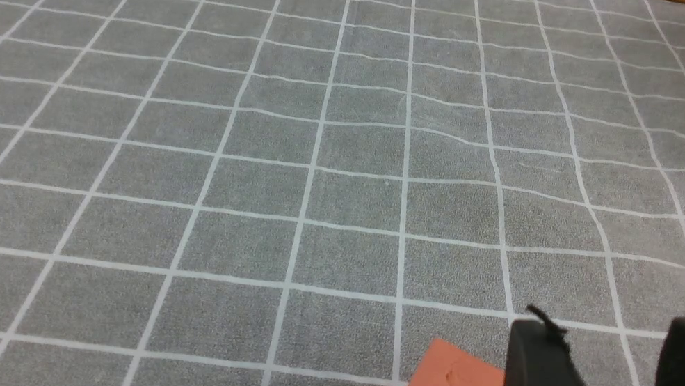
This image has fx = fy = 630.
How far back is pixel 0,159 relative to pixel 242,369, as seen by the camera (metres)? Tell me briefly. 0.076m behind.
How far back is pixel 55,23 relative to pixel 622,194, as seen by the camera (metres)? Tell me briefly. 0.076m behind.
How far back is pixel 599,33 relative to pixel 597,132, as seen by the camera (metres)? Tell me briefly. 0.102m behind.
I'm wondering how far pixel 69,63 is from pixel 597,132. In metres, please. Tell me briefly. The distance is about 0.321m.
